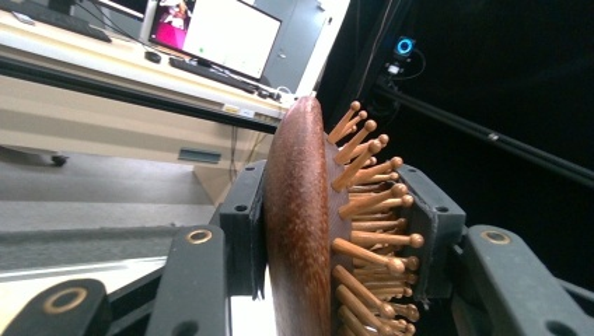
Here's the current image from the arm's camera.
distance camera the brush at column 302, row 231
Approximately 72 mm.
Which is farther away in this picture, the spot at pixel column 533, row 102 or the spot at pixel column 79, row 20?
The spot at pixel column 79, row 20.
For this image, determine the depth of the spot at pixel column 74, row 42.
Approximately 1056 mm.
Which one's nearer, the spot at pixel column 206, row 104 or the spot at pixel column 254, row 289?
The spot at pixel column 254, row 289.
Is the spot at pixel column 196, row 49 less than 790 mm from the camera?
No.
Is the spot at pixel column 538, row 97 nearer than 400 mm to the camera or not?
No.
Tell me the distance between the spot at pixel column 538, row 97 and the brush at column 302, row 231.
Approximately 1253 mm.
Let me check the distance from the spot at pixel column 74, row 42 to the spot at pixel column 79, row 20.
Approximately 412 mm.
